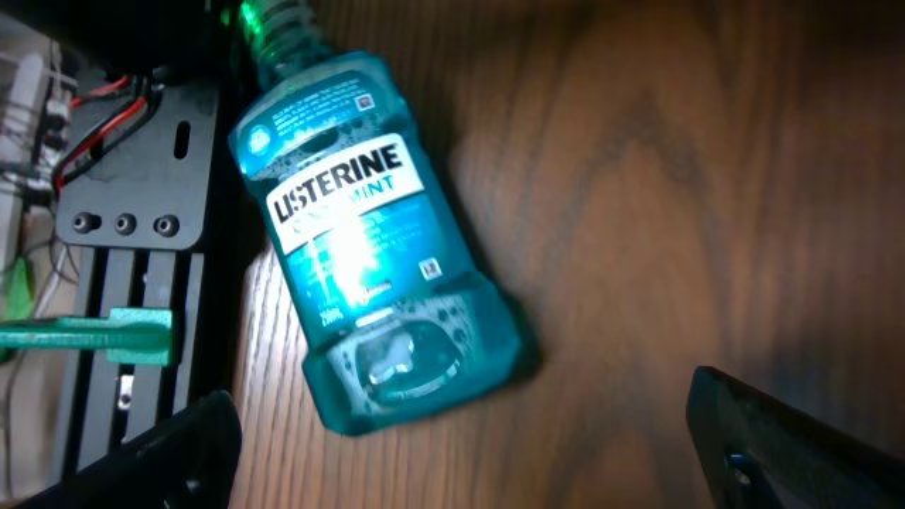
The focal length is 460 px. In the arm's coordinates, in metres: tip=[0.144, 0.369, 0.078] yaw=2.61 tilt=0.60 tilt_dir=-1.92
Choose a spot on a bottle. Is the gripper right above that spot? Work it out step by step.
Bottle: pixel (416, 341)
Going straight down, the gripper lands at: (471, 385)
Error right in the picture ≈ -0.018 m
Error up in the picture ≈ 0.014 m
Picture right, in the arm's axes = (cos(yaw), sin(yaw)) = (cos(2.61), sin(2.61)) = (-0.862, 0.507)
Picture up, in the arm's axes = (-sin(yaw), cos(yaw)) = (-0.507, -0.862)
Move = error right × picture right + error up × picture up = -0.018 × (-0.862, 0.507) + 0.014 × (-0.507, -0.862) = (0.008, -0.021) m
Goal = tip + move = (0.144, 0.369) + (0.008, -0.021) = (0.152, 0.348) m
Length of the move = √(0.008² + (-0.021)²) = 0.022 m
Lined up (within 0.02 m)? 0.022 ≥ 0.02, so no
